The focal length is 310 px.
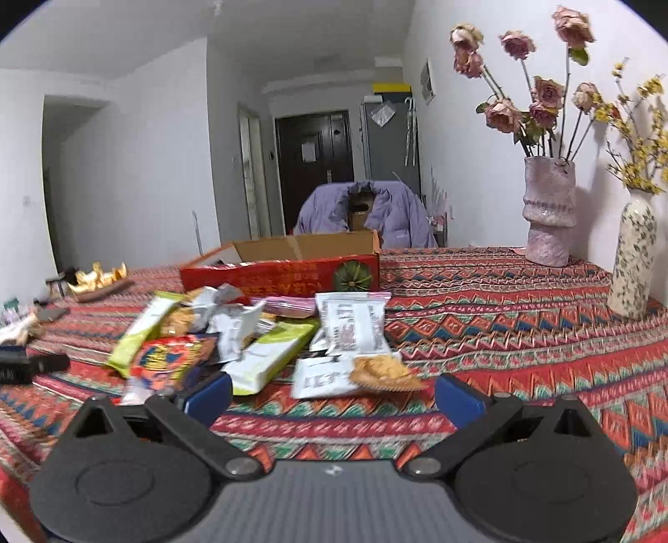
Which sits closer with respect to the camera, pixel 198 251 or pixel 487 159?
pixel 487 159

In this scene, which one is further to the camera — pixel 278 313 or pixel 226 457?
pixel 278 313

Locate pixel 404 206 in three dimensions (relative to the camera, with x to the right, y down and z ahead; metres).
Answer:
(0.294, -0.406, 1.264)

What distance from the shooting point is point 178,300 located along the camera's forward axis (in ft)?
1.218

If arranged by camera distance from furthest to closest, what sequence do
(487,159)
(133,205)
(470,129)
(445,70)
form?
(133,205) → (445,70) → (470,129) → (487,159)

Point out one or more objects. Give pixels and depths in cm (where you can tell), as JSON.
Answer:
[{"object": "open red cardboard box", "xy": [284, 271], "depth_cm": 44.6}, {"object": "speckled vase", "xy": [632, 259]}, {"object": "long green packet", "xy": [142, 329], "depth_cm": 33.2}]

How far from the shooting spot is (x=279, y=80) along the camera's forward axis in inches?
148.49

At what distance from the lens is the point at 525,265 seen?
22.24 inches

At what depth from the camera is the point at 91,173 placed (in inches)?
102.75

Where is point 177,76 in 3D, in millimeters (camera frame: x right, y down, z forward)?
(-1590, -2263, 2197)

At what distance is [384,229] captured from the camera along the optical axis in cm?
128.4

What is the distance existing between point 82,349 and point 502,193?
52.92 inches

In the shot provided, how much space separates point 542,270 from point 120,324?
809 millimetres

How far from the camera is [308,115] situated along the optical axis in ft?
13.832

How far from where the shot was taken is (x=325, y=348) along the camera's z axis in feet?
1.046

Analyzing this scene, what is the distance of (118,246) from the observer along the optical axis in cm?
293.3

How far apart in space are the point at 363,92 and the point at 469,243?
12.397ft

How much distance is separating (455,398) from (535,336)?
0.897 ft
